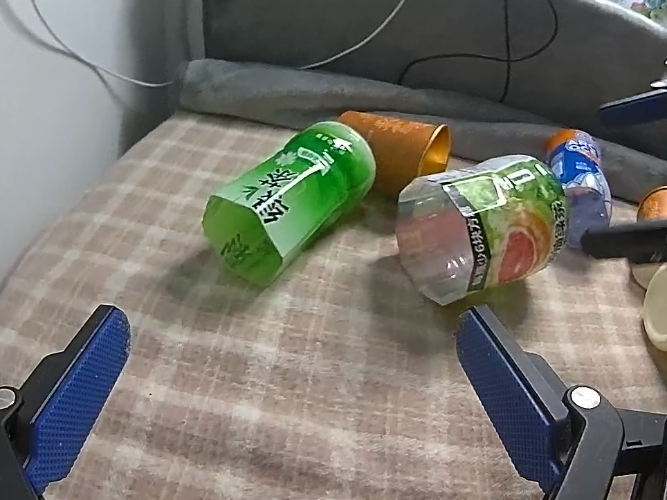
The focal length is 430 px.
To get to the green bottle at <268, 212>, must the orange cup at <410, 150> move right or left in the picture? left
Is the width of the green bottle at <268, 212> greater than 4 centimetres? yes
